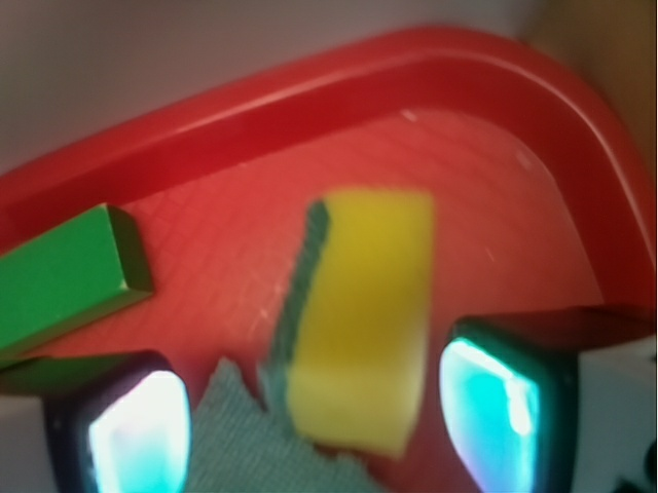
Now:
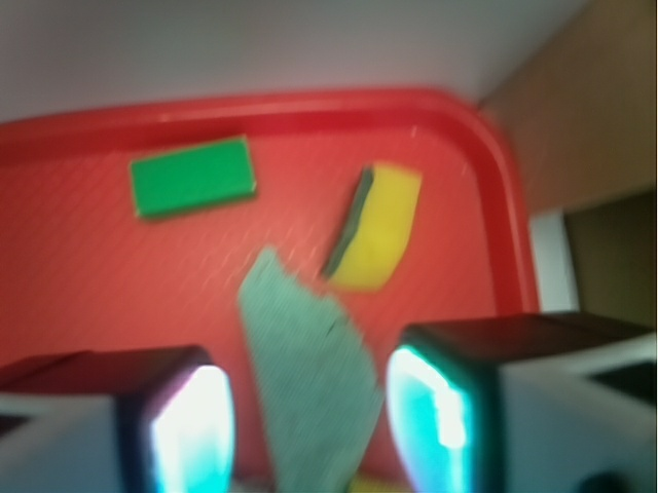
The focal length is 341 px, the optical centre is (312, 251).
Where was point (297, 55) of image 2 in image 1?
[130, 30]
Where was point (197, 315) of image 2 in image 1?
out of view
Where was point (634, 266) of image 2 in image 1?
out of view
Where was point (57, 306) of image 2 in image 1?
out of view
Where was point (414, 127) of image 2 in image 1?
[410, 106]
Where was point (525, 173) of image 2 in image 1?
[649, 139]
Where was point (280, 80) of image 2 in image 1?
[136, 87]
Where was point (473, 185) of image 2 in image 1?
[548, 184]
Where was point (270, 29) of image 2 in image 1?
out of view
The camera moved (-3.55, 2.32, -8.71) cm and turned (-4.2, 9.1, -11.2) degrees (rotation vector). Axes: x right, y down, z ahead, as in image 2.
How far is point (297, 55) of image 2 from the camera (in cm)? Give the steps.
In image 1: (130, 30)
Lens distortion: too large to triangulate
Estimated depth ≈ 15.1 cm
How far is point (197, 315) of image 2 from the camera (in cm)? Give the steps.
In image 1: out of view, so can't triangulate
Estimated depth ≈ 17.0 cm
